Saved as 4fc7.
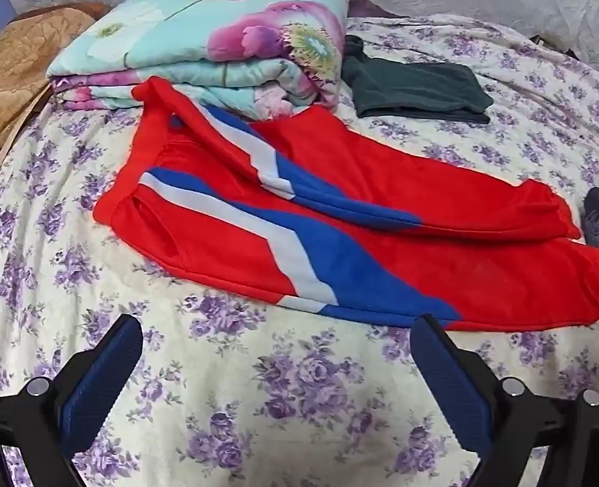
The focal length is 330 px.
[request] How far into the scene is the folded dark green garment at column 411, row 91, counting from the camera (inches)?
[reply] 18.6 in
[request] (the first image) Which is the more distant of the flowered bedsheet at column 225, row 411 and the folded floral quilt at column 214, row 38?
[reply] the folded floral quilt
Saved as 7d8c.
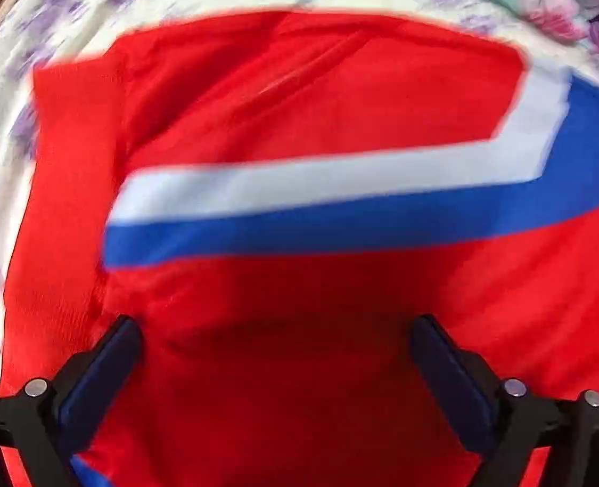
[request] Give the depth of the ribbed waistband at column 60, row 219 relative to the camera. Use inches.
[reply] 4.8 in
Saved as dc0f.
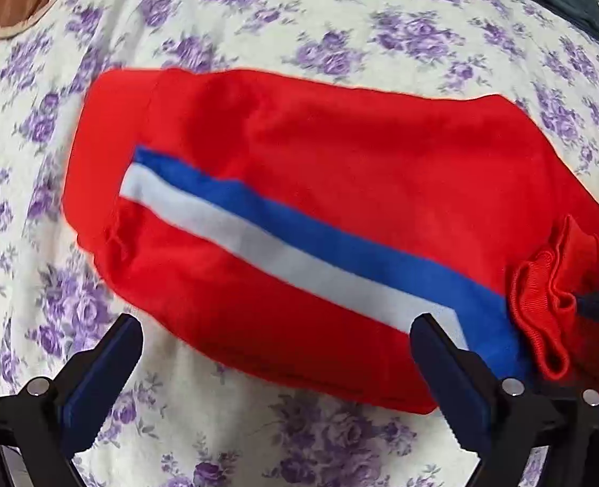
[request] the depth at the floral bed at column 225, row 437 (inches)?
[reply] 5.5 in
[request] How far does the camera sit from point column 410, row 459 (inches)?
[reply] 5.6 in
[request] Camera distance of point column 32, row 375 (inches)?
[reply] 5.3 in
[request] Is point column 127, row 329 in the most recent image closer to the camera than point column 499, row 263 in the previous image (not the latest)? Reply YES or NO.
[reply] YES
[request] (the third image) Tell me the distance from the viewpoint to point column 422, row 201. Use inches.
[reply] 6.8 in
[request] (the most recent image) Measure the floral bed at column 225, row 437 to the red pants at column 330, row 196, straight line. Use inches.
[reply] 5.3 in
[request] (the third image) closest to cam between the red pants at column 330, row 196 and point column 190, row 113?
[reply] point column 190, row 113
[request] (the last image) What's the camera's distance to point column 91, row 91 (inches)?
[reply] 5.2 in
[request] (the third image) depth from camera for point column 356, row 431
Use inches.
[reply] 5.8 in
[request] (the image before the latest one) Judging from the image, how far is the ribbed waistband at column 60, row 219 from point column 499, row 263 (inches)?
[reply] 7.7 in
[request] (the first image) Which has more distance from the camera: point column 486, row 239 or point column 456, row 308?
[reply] point column 486, row 239
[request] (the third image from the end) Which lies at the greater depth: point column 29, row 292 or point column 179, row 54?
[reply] point column 179, row 54
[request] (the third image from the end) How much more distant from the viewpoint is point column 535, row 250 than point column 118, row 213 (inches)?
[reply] 1.7 in
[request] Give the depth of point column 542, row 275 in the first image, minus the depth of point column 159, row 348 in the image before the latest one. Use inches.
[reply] 7.5 in
